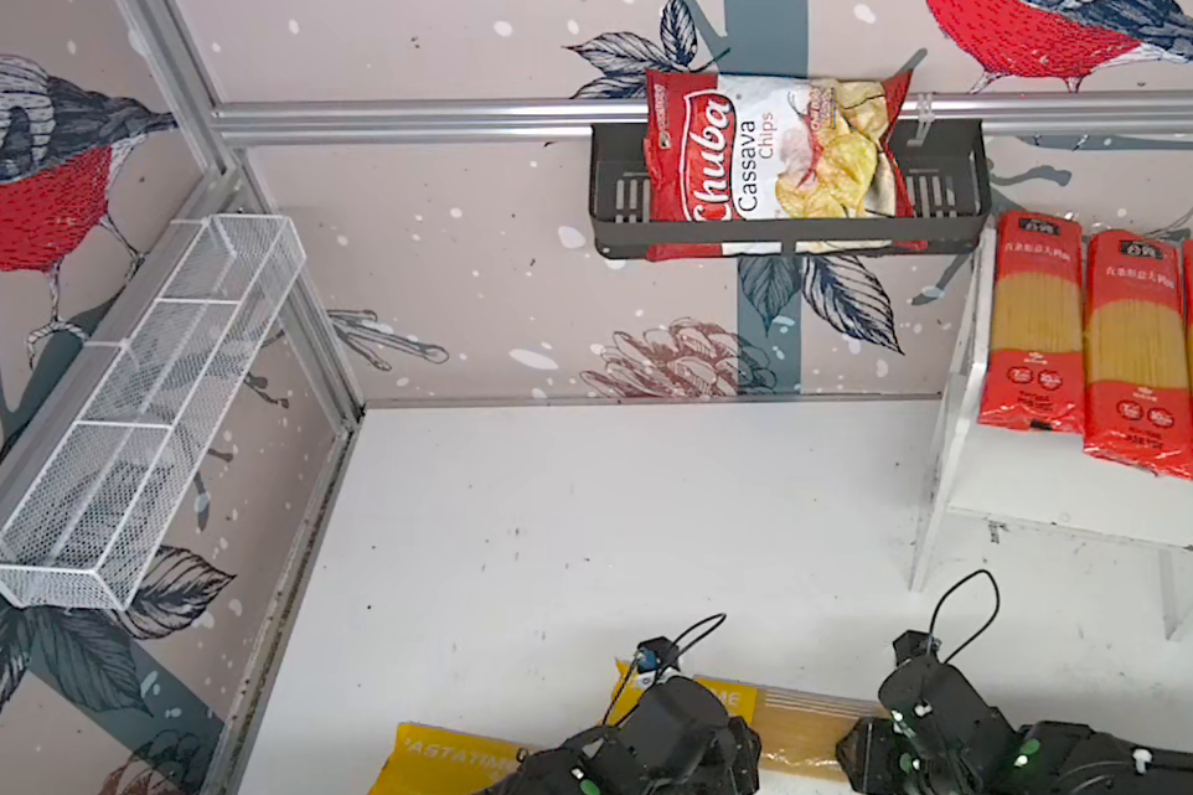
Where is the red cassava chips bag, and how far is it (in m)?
(716, 145), 0.885 m
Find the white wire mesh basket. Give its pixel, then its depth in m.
(73, 536), 0.707 m
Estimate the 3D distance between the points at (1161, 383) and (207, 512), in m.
0.96
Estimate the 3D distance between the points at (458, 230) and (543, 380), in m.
0.25
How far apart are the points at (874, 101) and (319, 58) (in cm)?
56.7
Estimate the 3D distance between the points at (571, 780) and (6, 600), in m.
0.43
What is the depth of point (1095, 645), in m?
0.99
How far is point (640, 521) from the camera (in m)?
1.10
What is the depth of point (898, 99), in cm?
87.3
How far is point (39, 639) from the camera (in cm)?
74.0
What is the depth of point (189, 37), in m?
0.89
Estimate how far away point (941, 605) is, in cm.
66.8
